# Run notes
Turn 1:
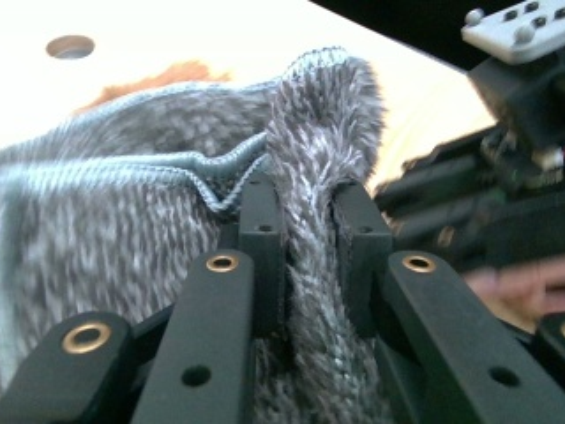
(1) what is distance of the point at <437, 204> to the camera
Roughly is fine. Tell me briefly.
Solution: About 17 cm.
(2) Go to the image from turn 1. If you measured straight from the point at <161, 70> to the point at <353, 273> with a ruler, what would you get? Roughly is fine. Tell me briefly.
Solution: roughly 33 cm
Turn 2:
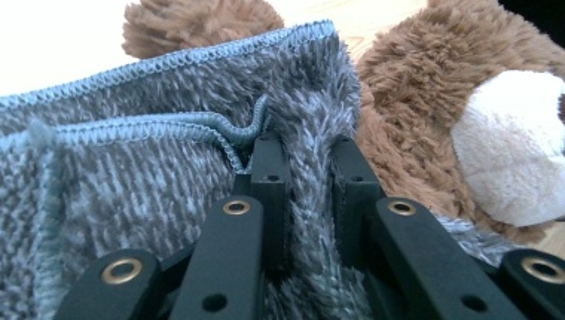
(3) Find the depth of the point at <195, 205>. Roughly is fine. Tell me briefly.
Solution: Looks like 11 cm.
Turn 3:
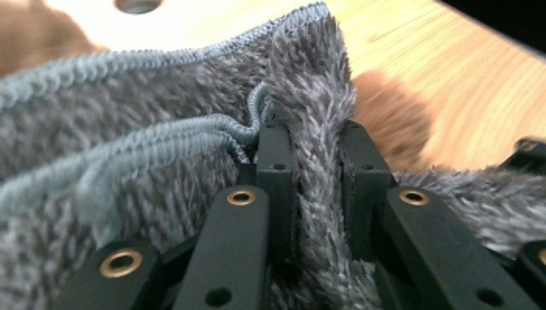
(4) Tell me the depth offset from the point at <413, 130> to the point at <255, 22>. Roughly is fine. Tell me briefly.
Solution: Roughly 7 cm.
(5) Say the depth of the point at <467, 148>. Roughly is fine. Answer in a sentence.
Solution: It's about 25 cm away.
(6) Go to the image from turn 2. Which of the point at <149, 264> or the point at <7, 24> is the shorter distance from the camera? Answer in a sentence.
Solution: That's the point at <149, 264>.
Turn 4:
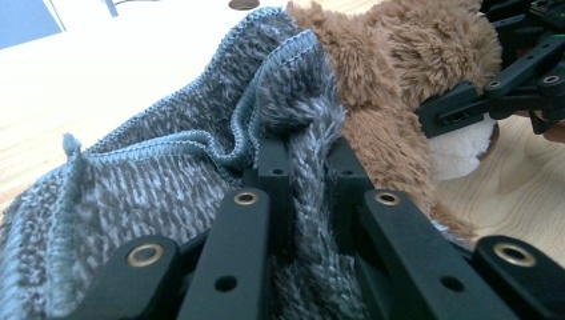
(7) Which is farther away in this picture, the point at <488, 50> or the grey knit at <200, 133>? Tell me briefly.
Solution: The point at <488, 50>, by depth.
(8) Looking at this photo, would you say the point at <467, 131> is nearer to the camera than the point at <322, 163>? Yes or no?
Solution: no
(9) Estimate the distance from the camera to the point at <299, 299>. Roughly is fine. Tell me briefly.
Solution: Around 8 cm.
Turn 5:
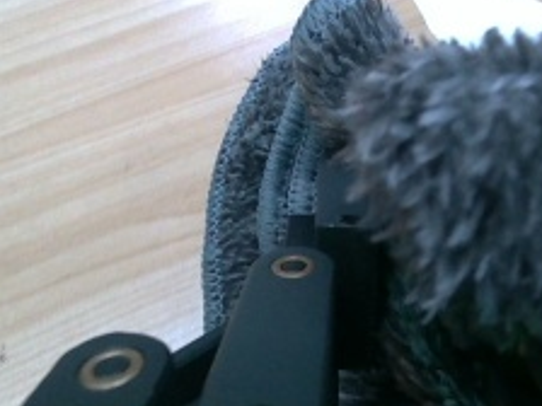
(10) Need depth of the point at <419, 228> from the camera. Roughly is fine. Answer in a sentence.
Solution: It's about 7 cm away.
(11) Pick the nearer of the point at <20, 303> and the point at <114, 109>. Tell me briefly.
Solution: Looks like the point at <20, 303>.
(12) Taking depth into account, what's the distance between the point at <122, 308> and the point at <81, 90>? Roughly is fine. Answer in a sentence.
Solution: I'd say 11 cm.
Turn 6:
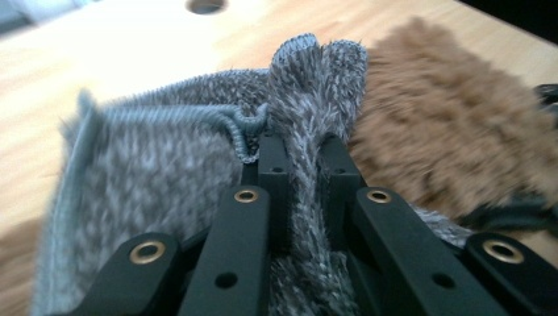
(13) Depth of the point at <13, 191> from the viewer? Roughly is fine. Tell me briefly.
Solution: 22 cm or so.
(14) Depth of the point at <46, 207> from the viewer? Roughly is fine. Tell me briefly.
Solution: Depth: 21 cm.
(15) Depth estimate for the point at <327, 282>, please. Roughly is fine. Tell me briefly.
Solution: Roughly 8 cm.
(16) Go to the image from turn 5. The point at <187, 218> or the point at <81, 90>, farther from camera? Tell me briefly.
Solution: The point at <81, 90>, I'd say.
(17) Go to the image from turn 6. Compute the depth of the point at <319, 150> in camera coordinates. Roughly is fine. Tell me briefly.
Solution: Roughly 10 cm.
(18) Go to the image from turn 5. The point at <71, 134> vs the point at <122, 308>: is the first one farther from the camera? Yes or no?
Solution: yes
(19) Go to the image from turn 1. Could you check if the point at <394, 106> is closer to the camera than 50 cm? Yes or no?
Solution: yes
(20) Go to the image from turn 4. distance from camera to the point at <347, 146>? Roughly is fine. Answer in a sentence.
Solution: I'd say 10 cm.
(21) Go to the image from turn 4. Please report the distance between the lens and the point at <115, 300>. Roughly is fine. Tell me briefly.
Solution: Maybe 5 cm.
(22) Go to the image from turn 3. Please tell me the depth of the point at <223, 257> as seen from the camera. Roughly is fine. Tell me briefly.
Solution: Looks like 6 cm.
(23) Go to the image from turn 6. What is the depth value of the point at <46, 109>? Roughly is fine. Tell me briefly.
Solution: Depth: 26 cm.
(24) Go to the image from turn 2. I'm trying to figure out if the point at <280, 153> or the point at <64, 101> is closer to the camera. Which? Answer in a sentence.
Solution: The point at <280, 153> is closer.
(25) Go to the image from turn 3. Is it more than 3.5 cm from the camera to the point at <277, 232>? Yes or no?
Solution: yes
